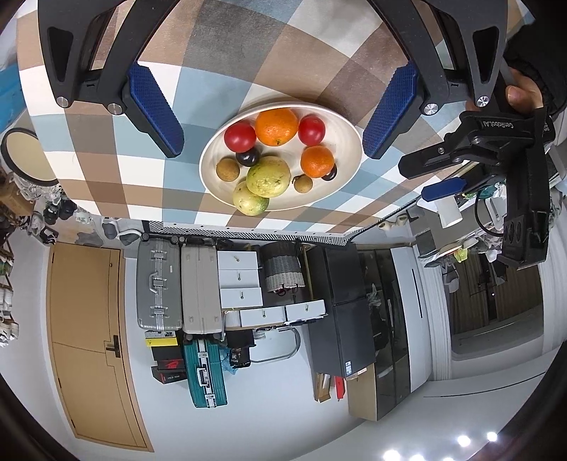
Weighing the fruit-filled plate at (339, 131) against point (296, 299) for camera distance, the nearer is the fruit-filled plate at (339, 131).
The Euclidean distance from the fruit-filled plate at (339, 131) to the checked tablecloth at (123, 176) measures 1.0 feet.
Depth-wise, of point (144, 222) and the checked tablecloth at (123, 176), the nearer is the checked tablecloth at (123, 176).
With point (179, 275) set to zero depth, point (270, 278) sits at 1.5 feet.
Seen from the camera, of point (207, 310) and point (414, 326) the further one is point (414, 326).
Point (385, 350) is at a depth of 7.1 feet.
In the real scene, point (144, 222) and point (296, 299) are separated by 5.6 feet, point to point.
